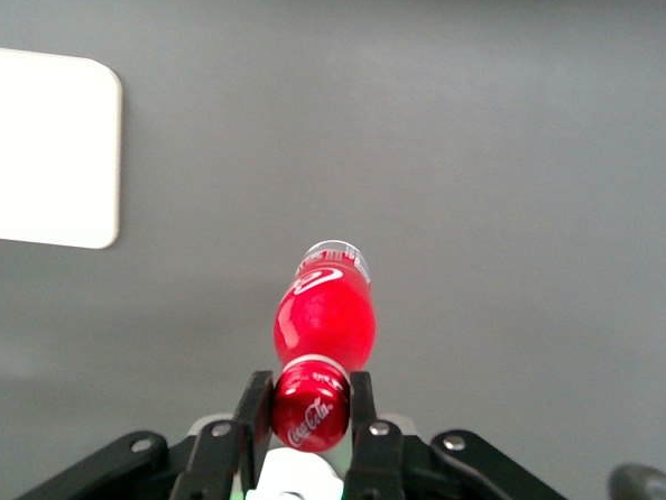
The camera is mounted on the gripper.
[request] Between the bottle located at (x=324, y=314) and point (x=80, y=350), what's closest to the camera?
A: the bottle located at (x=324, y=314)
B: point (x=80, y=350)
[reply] A
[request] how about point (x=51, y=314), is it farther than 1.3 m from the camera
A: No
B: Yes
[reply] A
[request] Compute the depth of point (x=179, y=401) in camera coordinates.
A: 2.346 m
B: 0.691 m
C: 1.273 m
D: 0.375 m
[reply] B
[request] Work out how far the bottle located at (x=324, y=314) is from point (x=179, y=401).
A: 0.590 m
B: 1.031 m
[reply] A
